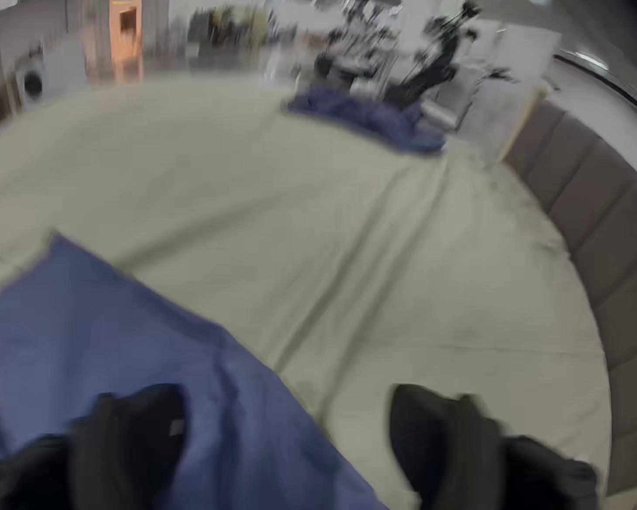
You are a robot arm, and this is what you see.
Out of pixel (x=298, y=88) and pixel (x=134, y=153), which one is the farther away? Pixel (x=298, y=88).
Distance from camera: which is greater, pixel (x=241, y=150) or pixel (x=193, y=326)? Pixel (x=241, y=150).
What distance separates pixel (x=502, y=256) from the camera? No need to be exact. Around 261 millimetres.
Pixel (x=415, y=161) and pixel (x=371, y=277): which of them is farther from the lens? Pixel (x=415, y=161).
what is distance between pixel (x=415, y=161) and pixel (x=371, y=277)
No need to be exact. Around 239 millimetres.
